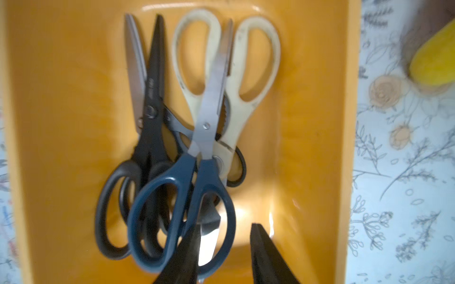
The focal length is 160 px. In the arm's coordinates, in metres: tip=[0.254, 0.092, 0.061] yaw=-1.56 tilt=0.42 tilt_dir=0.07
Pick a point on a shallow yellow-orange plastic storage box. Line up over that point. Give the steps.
Shallow yellow-orange plastic storage box: pixel (71, 134)
Spot straight below the gripper: (226, 226)
Offset right in the image: about -0.096 m
Offset up in the image: about 0.054 m
Image right, in the arm's axes = (cos(yaw), sin(yaw)) = (cos(-1.56), sin(-1.56)) = (0.011, -1.000)
Image up, in the arm's axes = (-sin(yaw), cos(yaw)) = (1.000, 0.011)
Move = offset right * image right + offset up * image up = -0.096 * (0.011, -1.000) + 0.054 * (1.000, 0.011) = (0.053, 0.097) m
Goal = tip + move = (0.254, 0.092) + (0.053, 0.097) = (0.307, 0.189) m
Distance to move = sqrt(0.053^2 + 0.097^2) = 0.111 m
Lined up before moving (within 0.02 m)? 0.111 >= 0.02, so no
